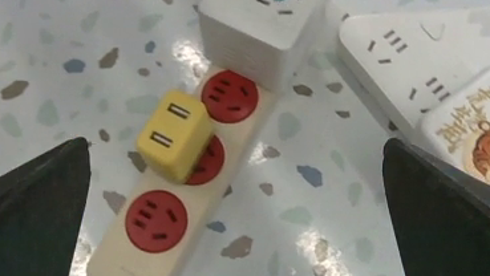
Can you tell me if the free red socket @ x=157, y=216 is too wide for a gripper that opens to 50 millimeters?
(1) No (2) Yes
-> (1) No
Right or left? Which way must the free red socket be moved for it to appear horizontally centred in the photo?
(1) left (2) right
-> (2) right
